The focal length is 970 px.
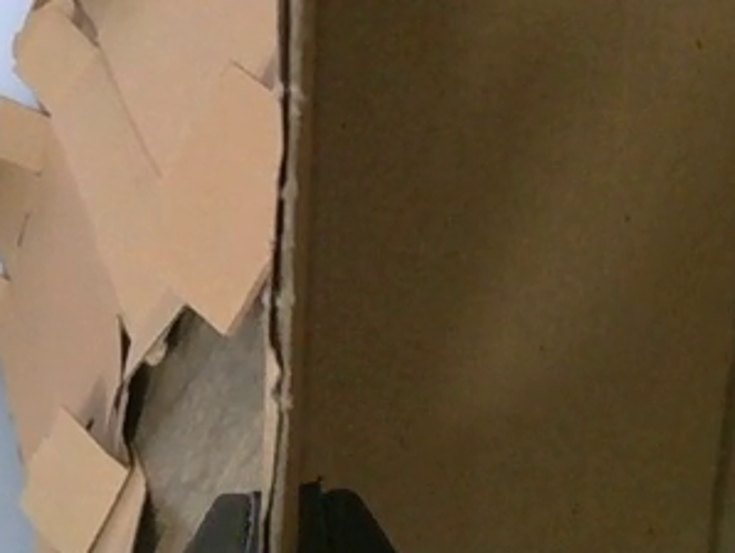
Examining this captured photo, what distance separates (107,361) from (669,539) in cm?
38.2

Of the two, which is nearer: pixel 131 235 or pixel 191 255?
pixel 191 255

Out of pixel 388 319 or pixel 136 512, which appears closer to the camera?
pixel 388 319

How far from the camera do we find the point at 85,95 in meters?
0.493

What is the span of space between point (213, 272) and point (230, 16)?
0.381 feet

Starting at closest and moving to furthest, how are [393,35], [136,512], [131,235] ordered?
[393,35] → [131,235] → [136,512]

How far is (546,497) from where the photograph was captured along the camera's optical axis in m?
0.150

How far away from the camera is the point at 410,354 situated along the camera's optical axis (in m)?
0.127

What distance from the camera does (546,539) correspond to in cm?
15.2

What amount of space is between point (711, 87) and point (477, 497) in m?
0.077

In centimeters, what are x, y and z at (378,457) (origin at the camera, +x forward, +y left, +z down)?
(12.6, -0.1, 2.3)

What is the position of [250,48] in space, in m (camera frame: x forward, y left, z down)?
(0.374, 0.046, -0.090)

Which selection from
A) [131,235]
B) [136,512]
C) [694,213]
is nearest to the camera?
[694,213]

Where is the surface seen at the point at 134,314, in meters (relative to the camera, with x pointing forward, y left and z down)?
(0.403, 0.098, 0.016)

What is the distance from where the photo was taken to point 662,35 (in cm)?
15.0

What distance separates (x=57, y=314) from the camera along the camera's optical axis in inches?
22.60

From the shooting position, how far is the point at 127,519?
0.483 m

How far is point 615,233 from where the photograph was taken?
151 mm

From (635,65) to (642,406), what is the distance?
0.055 m

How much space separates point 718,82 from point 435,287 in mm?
68

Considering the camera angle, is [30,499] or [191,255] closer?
[191,255]

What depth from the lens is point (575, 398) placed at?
0.151 m

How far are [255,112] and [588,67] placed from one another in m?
0.193
